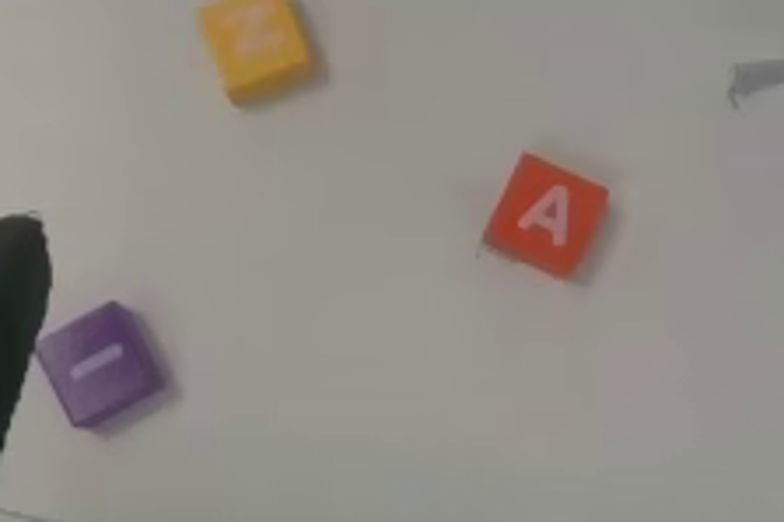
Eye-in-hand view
[request] Quick one: tapping the yellow block at (250,22) to move it farther from the purple block at (99,366). left or right side, as seen in the image?
[reply] left
[request] Moving sideways, through which edge could the purple block at (99,366) leave the frame after the shorter trip: left or right?
[reply] left
[request] Rotating the picture 90 degrees counterclockwise, which would sit farther right, the yellow block at (250,22) or the purple block at (99,366)?
[reply] the purple block
